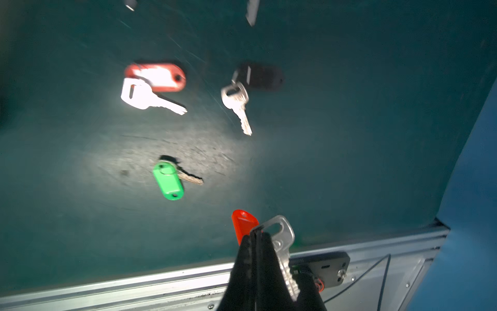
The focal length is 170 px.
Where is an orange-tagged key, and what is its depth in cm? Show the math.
Pixel: (164, 77)
Opposite edges: (133, 78), (185, 77)
Size in pixels = sqrt((185 - 133)^2 + (78 - 77)^2) = 52 px
Actual size: about 4.5 cm
Depth = focal length * actual size / size in pixels = 170 * 4.5 / 52 = 14.7 cm
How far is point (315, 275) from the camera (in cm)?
29.7
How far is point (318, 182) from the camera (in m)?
0.237
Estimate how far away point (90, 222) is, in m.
0.194
